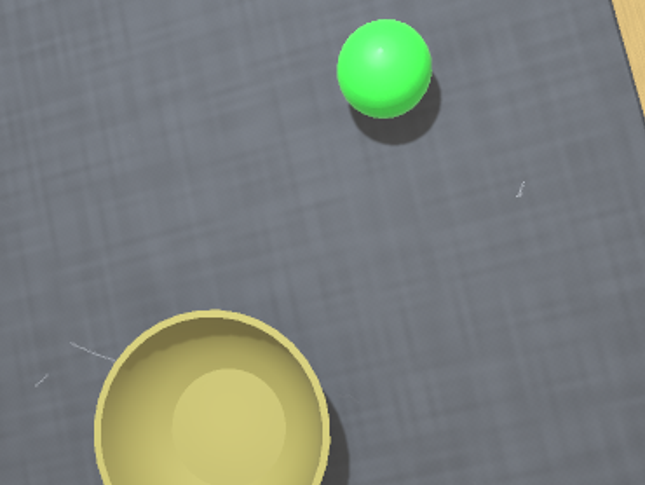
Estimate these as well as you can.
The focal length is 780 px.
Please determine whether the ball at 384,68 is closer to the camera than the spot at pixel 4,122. yes
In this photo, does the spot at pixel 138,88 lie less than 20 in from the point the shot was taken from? yes
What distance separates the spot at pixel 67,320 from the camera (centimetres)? 36.3 cm
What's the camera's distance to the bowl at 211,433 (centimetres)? 33.9 cm
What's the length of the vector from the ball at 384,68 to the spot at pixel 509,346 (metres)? 0.126 m
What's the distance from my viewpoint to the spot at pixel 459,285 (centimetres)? 33.7 cm
